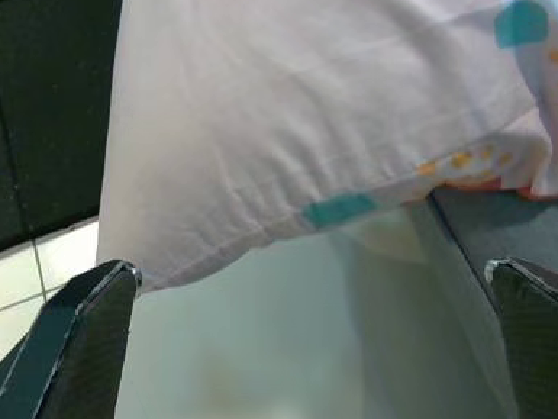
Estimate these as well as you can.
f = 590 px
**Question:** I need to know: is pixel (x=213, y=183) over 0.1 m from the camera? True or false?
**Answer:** true

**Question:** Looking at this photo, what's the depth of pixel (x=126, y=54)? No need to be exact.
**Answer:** 0.33 m

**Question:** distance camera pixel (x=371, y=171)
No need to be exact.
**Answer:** 0.27 m

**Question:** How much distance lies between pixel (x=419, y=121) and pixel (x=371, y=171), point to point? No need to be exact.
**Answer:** 0.03 m

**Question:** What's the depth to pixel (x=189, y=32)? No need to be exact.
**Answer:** 0.30 m

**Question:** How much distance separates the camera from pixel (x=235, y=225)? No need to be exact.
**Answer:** 0.29 m

